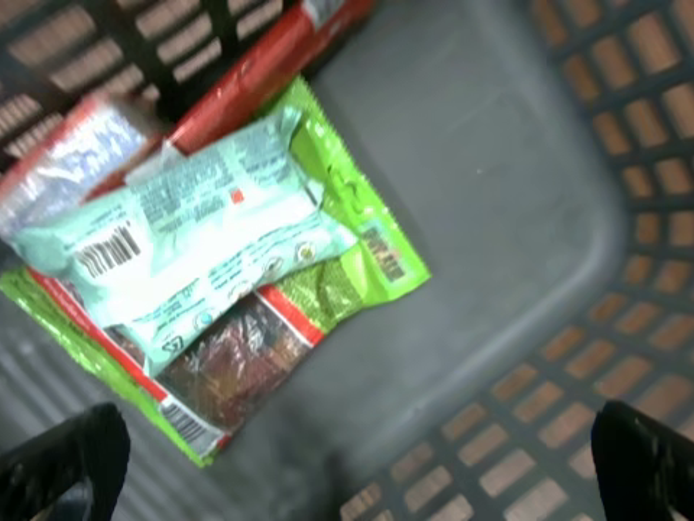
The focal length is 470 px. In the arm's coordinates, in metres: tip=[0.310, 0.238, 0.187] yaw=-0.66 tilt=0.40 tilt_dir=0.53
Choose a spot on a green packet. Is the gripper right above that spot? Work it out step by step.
Green packet: at (349, 261)
Going straight down, the gripper lands at: (315, 301)
Gap right in the image ≈ 0.019 m
Gap up in the image ≈ 0.021 m
Image right, in the arm's axes = (cos(yaw), sin(yaw)) = (cos(-0.66), sin(-0.66)) = (0.790, -0.613)
Image up, in the arm's axes = (-sin(yaw), cos(yaw)) = (0.613, 0.790)
Move = gap right × image right + gap up × image up = 0.019 × (0.790, -0.613) + 0.021 × (0.613, 0.790) = (0.028, 0.005) m
Goal = tip + move = (0.310, 0.238) + (0.028, 0.005) = (0.338, 0.243) m
Length of the move = √(0.028² + 0.005²) = 0.028 m
Lined up (within 0.02 m)? 0.028 ≥ 0.02, so no
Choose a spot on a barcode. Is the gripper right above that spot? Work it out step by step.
Barcode: at (110, 251)
Going straight down, the gripper lands at: (315, 301)
Gap right in the image ≈ -0.084 m
Gap up in the image ≈ 0.030 m
Image right, in the arm's axes = (cos(yaw), sin(yaw)) = (cos(-0.66), sin(-0.66)) = (0.790, -0.613)
Image up, in the arm's axes = (-sin(yaw), cos(yaw)) = (0.613, 0.790)
Move = gap right × image right + gap up × image up = -0.084 × (0.790, -0.613) + 0.030 × (0.613, 0.790) = (-0.048, 0.075) m
Goal = tip + move = (0.310, 0.238) + (-0.048, 0.075) = (0.262, 0.313) m
Length of the move = √((-0.048)² + 0.075²) = 0.089 m
Lined up (within 0.02 m)? 0.089 ≥ 0.02, so no
